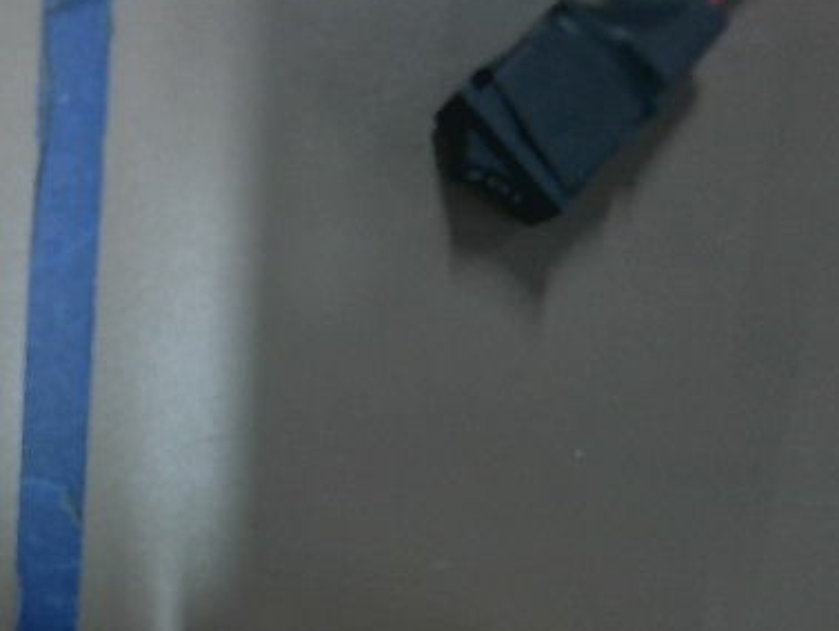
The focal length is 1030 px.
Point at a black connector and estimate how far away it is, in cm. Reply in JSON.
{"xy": [567, 101], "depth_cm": 13.4}
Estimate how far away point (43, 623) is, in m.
0.161
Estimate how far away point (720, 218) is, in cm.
15.1
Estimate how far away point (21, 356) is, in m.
0.154
